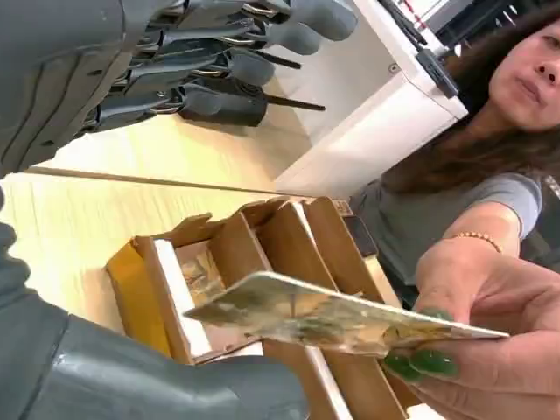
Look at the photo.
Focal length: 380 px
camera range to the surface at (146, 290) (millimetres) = 293
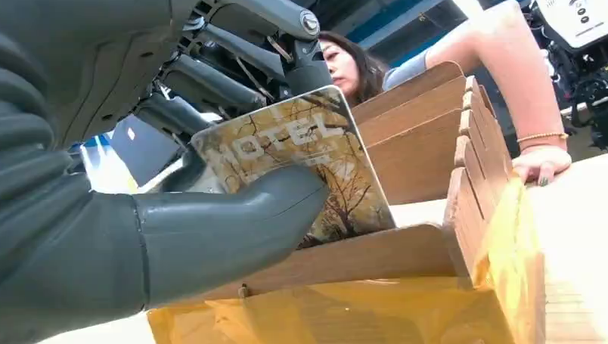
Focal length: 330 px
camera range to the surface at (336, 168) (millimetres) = 111
